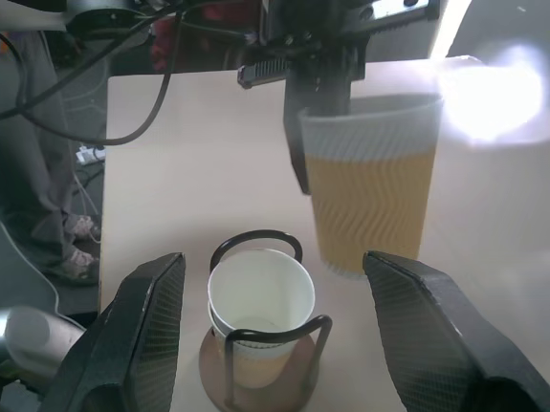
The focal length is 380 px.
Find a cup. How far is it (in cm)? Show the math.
Location: (370, 158)
Edges: (311, 192), (431, 177)
Size in the image = sqrt((431 - 311)^2 + (192 - 177)^2) = 121 px
Actual size ≈ 6.1 cm
Depth = focal length * actual size / size in the image = 380 * 6.1 / 121 = 19.2 cm
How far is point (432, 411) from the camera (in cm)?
6.9
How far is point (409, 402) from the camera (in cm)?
7.7
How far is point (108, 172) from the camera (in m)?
0.497
